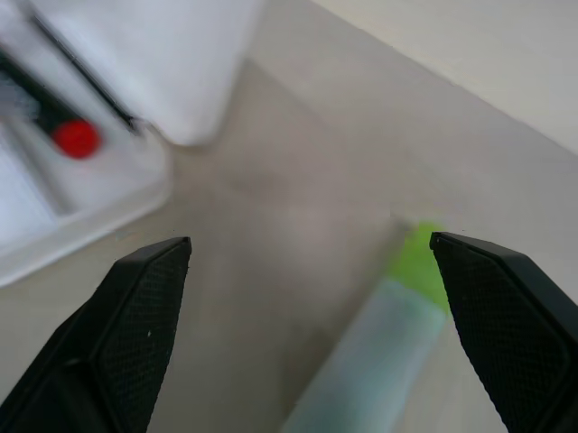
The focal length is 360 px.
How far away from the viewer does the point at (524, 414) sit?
About 2.5 inches.
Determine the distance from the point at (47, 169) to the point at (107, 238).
About 1.7 inches.
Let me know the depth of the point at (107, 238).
About 5.1 inches.
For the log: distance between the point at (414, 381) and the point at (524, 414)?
About 2.1 inches.
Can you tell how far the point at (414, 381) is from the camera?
About 4.5 inches.
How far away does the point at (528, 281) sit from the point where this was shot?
About 2.6 inches.
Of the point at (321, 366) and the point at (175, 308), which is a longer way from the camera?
The point at (321, 366).
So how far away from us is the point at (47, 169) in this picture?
About 5.6 inches.
